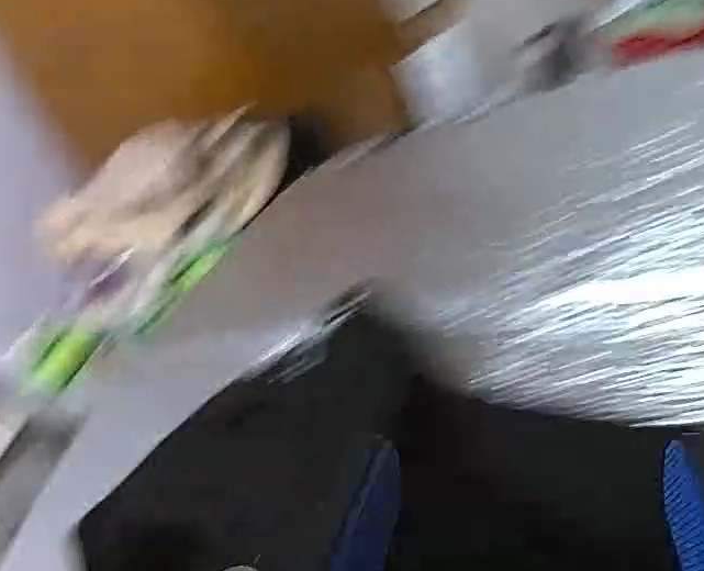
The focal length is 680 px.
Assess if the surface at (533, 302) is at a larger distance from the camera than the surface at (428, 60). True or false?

false

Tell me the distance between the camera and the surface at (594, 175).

approx. 0.474 m

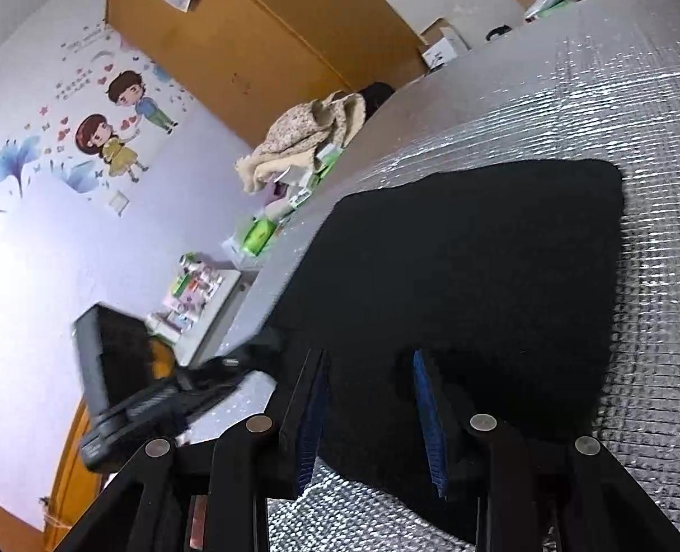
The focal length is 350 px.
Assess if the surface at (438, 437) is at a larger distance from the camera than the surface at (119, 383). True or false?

false

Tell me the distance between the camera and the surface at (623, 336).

approx. 0.113 m

